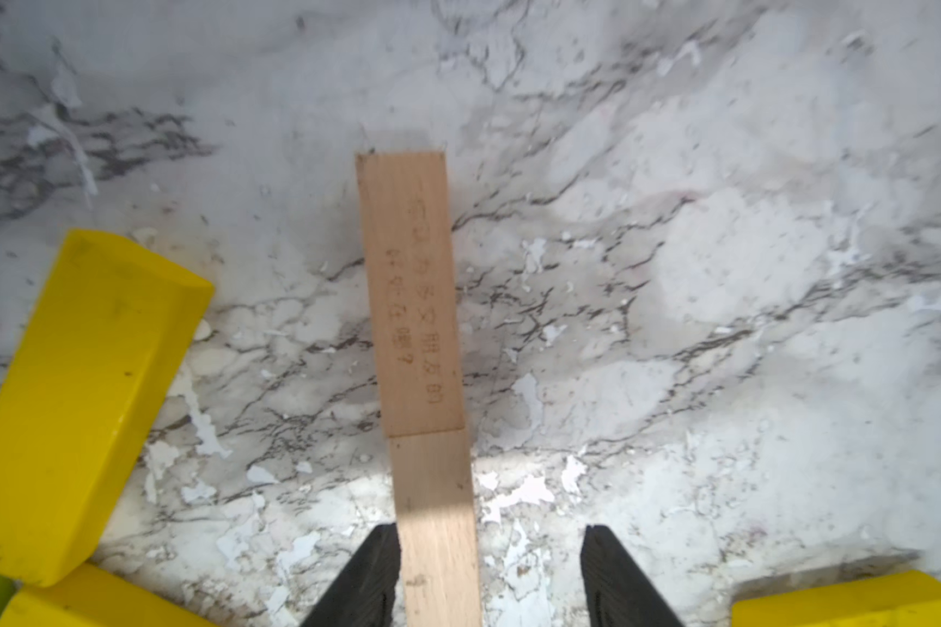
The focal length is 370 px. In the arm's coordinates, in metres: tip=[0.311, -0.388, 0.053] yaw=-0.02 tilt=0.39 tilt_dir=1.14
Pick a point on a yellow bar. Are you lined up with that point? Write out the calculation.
Yellow bar: at (73, 406)
Where the gripper would land: (478, 504)
Offset right in the image ≈ -0.109 m
Offset up in the image ≈ 0.032 m
Image right, in the arm's axes = (cos(yaw), sin(yaw)) = (cos(-0.02), sin(-0.02)) = (1.000, -0.020)
Image up, in the arm's axes = (-sin(yaw), cos(yaw)) = (0.020, 1.000)
Move = offset right · image right + offset up · image up = -0.109 · (1.000, -0.020) + 0.032 · (0.020, 1.000) = (-0.108, 0.034) m
Goal = tip + move = (0.311, -0.388) + (-0.108, 0.034) = (0.203, -0.354) m
Distance to move = √((-0.108)² + 0.034²) = 0.113 m
Lined up (within 0.02 m)? 0.113 ≥ 0.02, so no
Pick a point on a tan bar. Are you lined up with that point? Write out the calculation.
Tan bar: at (439, 538)
Where the gripper would land: (478, 504)
Offset right in the image ≈ -0.012 m
Offset up in the image ≈ -0.009 m
Image right, in the arm's axes = (cos(yaw), sin(yaw)) = (cos(-0.02), sin(-0.02)) = (1.000, -0.020)
Image up, in the arm's axes = (-sin(yaw), cos(yaw)) = (0.020, 1.000)
Move = offset right · image right + offset up · image up = -0.012 · (1.000, -0.020) + (-0.009) · (0.020, 1.000) = (-0.012, -0.009) m
Goal = tip + move = (0.311, -0.388) + (-0.012, -0.009) = (0.299, -0.397) m
Distance to move = √((-0.012)² + (-0.009)²) = 0.015 m
Lined up (within 0.02 m)? 0.015 < 0.02, so yes
